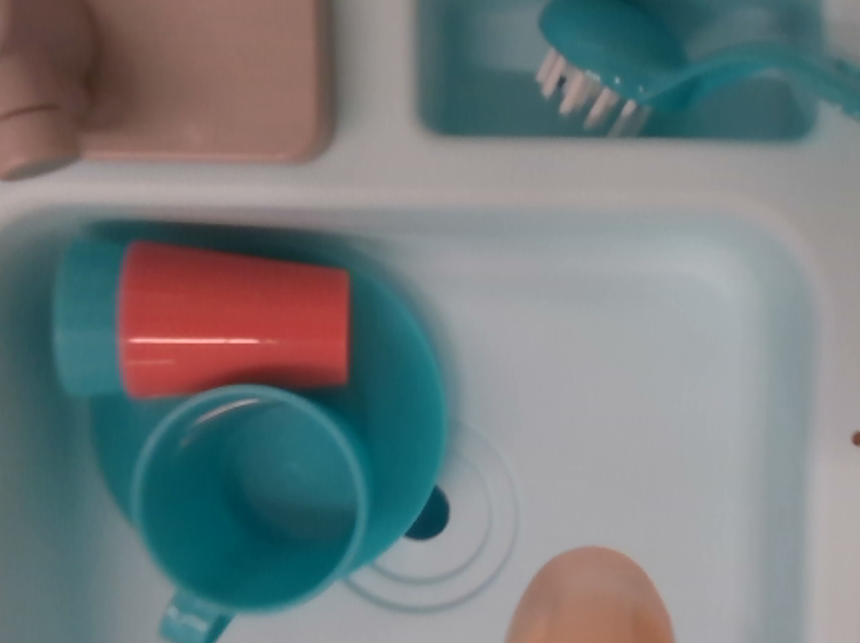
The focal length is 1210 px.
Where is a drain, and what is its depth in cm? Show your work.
Pixel: (457, 542)
Edge pixels: (399, 609), (503, 461)
Size in the image = √((503 − 399)² + (609 − 461)²) = 181 px
Actual size ≈ 5.3 cm
Depth = focal length × actual size / size in the image = 1210 × 5.3 / 181 = 35.4 cm
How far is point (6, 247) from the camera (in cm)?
29.1
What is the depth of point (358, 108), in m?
0.277
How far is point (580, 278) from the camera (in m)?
0.342
